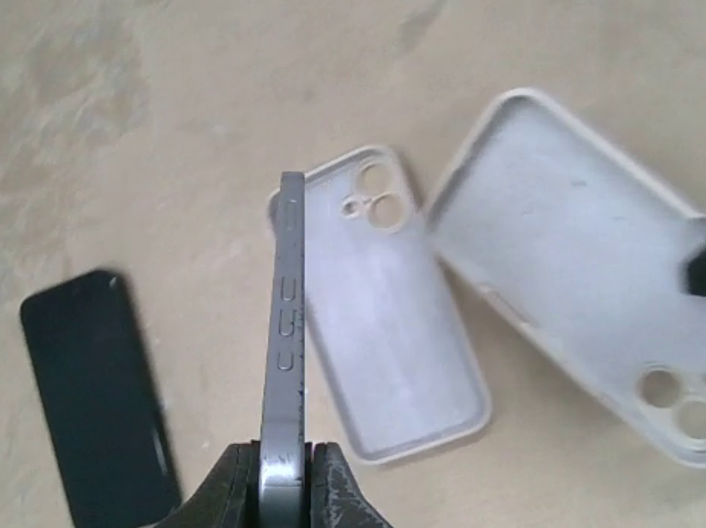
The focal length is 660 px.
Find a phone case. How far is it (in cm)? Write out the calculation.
Position in the image: (389, 337)
Edge pixels: (324, 166), (430, 448)
Span in the image = sqrt((430 - 324)^2 + (448 - 166)^2) = 301 px
True span ≈ 15.4 cm
Depth = focal length * true span / span in the image = 660 * 15.4 / 301 = 33.8 cm
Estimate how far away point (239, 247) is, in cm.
35.7
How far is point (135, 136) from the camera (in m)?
0.38
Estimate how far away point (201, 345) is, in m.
0.36
